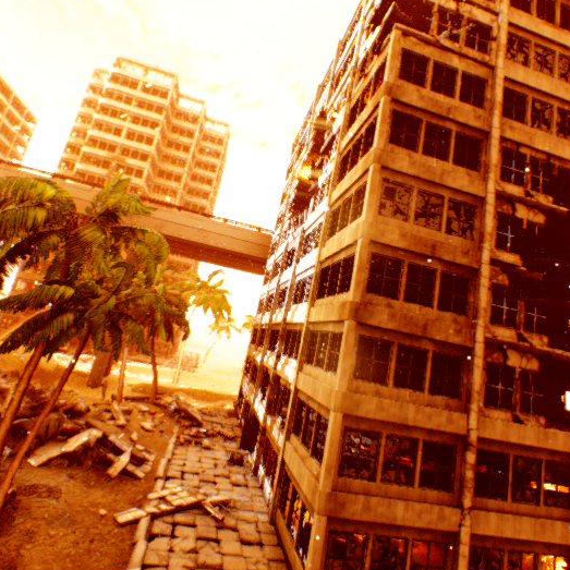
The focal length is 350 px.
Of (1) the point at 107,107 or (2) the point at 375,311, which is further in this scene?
(1) the point at 107,107

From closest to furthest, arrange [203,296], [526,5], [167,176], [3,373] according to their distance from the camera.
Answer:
[526,5] < [3,373] < [203,296] < [167,176]

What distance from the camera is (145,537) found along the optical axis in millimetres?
12709

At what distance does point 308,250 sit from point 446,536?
46.2 feet

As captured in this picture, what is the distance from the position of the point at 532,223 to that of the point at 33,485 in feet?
74.2

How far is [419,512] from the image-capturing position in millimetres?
11813

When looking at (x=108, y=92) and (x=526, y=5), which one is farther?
(x=108, y=92)

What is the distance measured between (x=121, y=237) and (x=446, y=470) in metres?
18.9

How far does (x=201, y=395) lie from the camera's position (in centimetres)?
4320

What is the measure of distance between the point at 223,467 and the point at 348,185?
1670 centimetres

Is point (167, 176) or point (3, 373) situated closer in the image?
point (3, 373)

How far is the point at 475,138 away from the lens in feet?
47.0

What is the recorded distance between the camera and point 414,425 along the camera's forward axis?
12130 millimetres

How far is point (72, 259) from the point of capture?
12129 mm

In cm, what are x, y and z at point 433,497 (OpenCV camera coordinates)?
(495, 704, 1211)

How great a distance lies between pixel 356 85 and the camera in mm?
18485

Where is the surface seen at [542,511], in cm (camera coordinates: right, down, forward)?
(915, 801, 1292)

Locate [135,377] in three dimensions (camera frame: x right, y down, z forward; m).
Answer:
(-18.25, 11.18, 43.49)

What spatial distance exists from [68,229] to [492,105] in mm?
17931

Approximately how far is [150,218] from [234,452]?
26.6 metres

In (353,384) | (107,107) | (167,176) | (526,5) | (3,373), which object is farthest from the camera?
(167,176)

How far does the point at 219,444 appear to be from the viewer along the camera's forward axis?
24.4 meters

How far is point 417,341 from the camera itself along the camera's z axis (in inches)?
498
